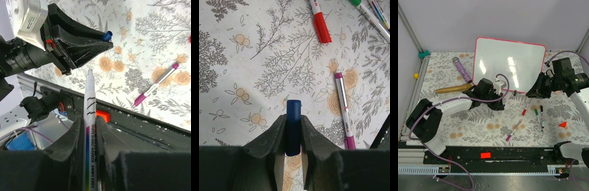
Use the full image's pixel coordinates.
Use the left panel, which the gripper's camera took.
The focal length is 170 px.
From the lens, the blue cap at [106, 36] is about 30.4 centimeters away.
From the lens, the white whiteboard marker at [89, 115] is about 13.8 centimeters away.
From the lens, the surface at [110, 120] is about 52.1 centimeters away.
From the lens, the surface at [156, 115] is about 41.1 centimeters away.
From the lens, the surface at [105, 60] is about 44.3 centimeters away.
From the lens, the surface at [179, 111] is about 36.9 centimeters away.
